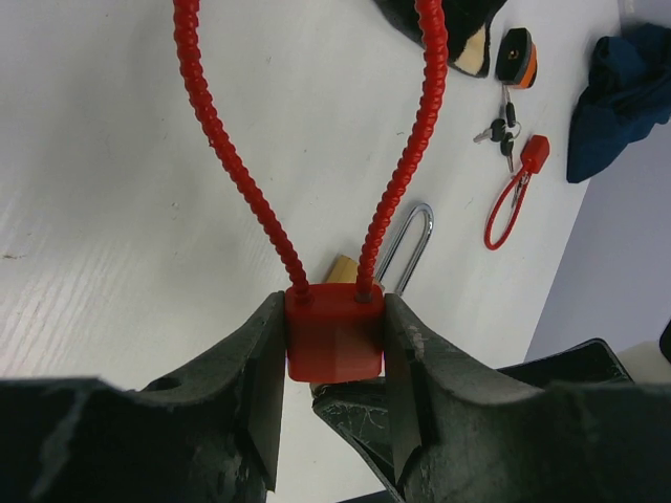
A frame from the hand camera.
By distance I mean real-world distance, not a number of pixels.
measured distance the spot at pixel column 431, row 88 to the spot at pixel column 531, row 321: 62.9 centimeters.
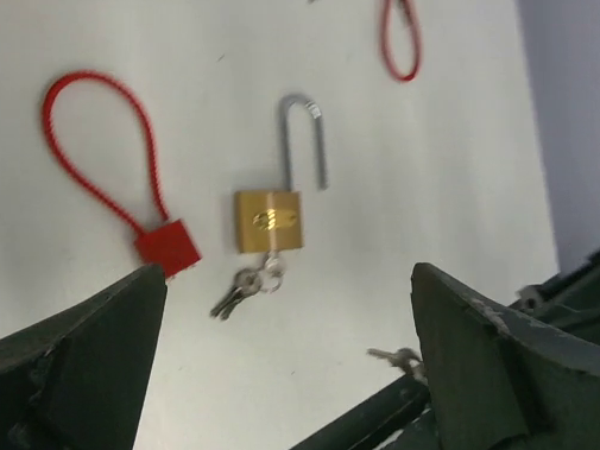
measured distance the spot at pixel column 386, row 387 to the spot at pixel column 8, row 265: 33.4 centimeters.
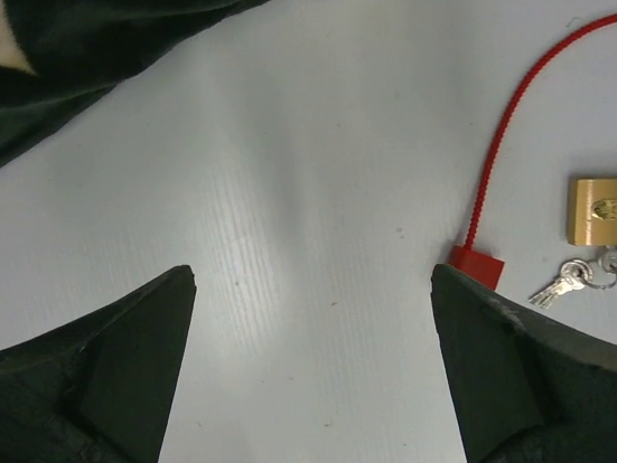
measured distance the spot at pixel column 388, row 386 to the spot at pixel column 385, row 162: 15.9 centimeters.
